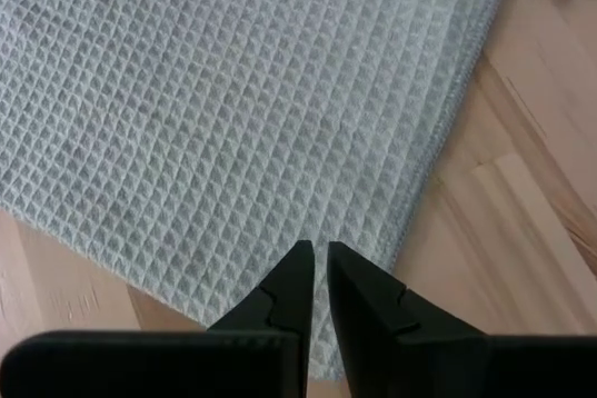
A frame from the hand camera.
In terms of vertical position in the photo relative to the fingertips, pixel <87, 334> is further down.
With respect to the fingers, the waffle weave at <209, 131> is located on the left.
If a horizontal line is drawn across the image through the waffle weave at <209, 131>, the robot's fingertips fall below it.
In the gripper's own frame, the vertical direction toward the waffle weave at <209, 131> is up.
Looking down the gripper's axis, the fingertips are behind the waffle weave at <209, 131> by 0.076 m.
